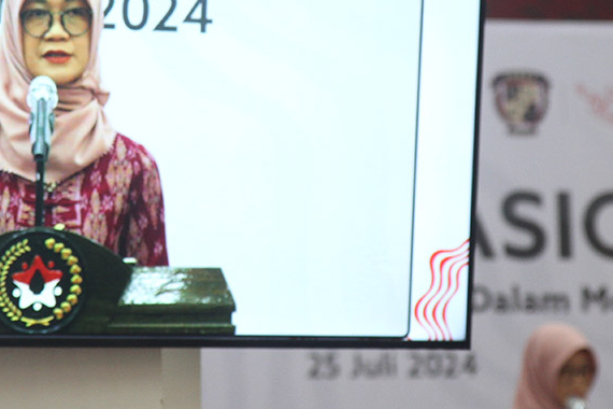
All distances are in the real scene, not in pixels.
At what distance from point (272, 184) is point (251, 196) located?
4 cm

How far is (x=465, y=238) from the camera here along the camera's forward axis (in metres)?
4.12

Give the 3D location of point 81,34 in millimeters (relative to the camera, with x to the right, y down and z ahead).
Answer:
(-318, -239, 3871)

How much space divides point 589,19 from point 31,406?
479 centimetres

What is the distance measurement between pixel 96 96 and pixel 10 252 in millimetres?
333

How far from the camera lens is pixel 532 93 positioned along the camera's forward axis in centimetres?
822

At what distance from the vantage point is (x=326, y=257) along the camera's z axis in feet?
13.2

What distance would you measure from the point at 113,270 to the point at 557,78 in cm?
468

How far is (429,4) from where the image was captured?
4.12 m

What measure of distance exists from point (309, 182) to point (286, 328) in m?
0.23

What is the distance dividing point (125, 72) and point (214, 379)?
12.8 feet

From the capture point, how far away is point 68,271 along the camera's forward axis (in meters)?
3.67

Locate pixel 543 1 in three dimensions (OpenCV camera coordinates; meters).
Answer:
(0.73, -0.63, 8.49)

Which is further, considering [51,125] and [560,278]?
[560,278]

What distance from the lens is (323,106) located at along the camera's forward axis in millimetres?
4048

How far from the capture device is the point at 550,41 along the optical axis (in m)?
8.28

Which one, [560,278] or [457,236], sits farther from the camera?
[560,278]

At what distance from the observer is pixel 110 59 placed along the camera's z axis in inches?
153

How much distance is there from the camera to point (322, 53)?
4052mm

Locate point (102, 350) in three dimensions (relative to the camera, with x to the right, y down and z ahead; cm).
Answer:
(-30, 21, 403)

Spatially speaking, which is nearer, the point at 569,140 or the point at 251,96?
the point at 251,96
